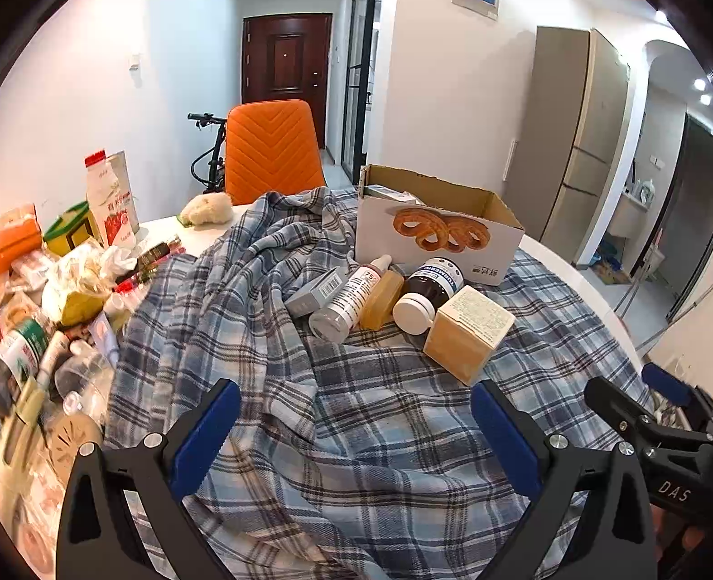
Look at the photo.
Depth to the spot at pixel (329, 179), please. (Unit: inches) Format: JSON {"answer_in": 108.5}
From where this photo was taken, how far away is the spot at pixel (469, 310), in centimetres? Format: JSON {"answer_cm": 22.8}
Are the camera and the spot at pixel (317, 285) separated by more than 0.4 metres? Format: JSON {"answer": false}
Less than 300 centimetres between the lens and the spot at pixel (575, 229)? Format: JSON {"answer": true}
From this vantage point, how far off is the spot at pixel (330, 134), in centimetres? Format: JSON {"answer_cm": 335.0}
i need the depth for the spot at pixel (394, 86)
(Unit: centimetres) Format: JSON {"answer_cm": 120.5}
